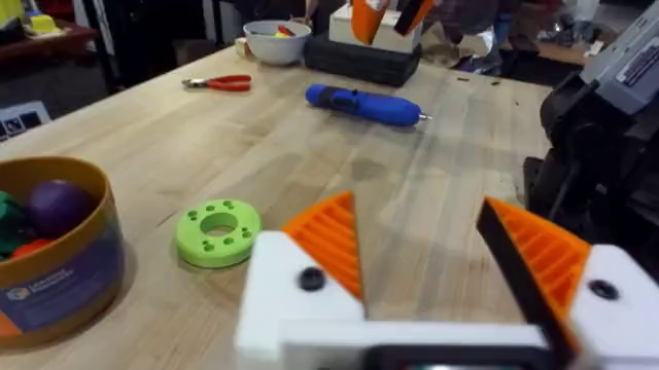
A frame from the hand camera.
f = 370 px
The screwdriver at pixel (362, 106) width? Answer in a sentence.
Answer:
The real-world width of the screwdriver at pixel (362, 106) is close to 45 mm.
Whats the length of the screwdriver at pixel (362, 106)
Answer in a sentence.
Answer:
The longest measurement of the screwdriver at pixel (362, 106) is around 213 mm.
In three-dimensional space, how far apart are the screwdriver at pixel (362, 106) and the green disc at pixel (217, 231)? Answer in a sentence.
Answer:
The segment joining the screwdriver at pixel (362, 106) and the green disc at pixel (217, 231) has a length of 346 mm.
